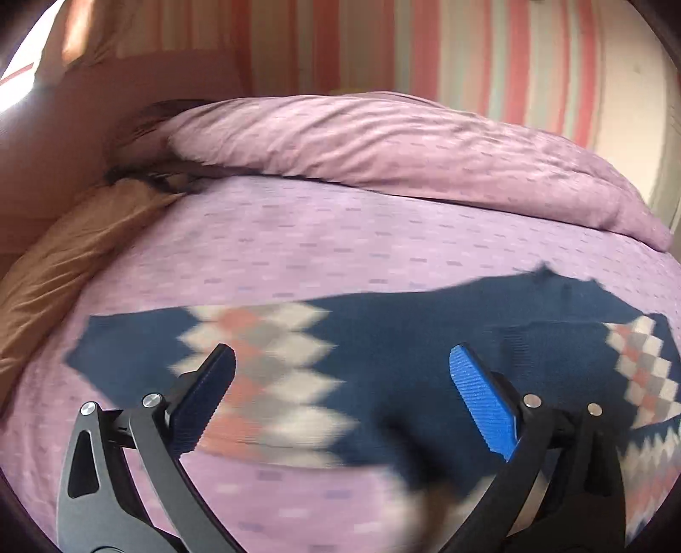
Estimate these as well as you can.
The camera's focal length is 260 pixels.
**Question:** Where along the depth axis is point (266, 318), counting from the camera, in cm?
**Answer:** 27.2

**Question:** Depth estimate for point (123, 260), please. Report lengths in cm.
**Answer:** 37.5

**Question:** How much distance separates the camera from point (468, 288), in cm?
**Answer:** 29.4

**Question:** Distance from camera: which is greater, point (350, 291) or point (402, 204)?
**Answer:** point (402, 204)

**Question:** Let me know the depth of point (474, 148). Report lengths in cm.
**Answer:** 46.2

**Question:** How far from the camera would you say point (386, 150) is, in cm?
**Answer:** 47.1

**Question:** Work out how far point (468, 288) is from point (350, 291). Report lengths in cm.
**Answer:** 14.5

